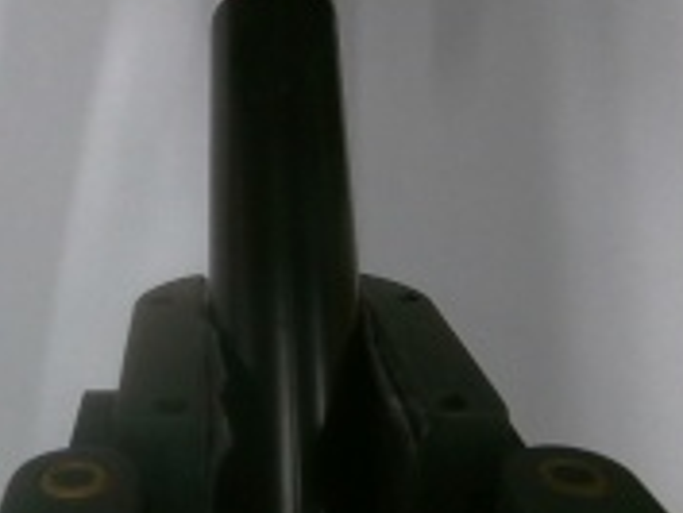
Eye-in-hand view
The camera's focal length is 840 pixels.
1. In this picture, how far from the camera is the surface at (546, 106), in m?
0.198
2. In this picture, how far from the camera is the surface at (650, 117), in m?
0.204
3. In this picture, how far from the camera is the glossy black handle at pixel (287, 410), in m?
0.089
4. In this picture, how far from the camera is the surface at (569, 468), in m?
0.076
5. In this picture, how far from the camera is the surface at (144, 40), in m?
0.181
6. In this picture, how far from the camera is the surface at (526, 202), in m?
0.188
